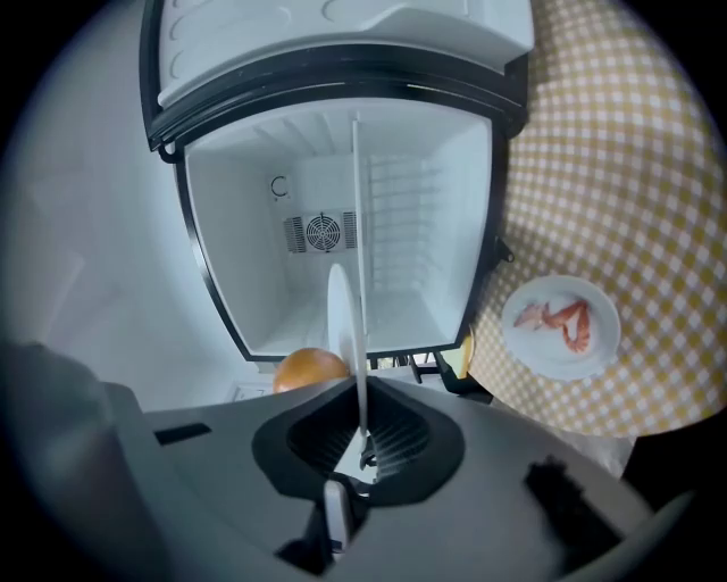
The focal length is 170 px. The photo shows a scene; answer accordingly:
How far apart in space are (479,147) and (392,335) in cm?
33.8

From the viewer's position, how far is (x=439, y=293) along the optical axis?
1.146ft

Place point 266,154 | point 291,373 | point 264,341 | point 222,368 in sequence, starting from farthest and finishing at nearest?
point 222,368 > point 264,341 > point 266,154 > point 291,373

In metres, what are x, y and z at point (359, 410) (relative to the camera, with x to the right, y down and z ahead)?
(-0.003, 0.077, 0.097)

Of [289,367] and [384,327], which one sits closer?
[289,367]

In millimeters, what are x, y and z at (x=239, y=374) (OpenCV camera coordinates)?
(-1300, 865, 1444)

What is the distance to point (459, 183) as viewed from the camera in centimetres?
22.9

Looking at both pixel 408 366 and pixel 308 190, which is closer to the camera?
pixel 308 190

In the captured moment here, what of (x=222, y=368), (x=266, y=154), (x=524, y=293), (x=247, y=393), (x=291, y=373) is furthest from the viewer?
(x=222, y=368)

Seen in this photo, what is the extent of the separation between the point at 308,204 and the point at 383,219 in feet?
0.58

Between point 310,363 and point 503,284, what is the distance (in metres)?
0.29

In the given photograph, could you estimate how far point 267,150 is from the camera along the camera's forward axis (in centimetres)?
22.0

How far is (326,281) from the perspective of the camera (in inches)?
17.80

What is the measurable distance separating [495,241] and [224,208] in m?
0.43

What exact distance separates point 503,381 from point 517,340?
0.09 metres

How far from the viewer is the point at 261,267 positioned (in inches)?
13.19

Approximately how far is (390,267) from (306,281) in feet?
0.75

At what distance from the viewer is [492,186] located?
177mm

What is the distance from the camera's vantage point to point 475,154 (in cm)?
17.5

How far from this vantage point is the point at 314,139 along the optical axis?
213mm

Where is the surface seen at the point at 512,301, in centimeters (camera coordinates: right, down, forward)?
(21.6, 1.5, 20.4)

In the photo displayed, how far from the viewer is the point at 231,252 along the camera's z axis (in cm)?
24.6

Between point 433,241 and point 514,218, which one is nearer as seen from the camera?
point 514,218
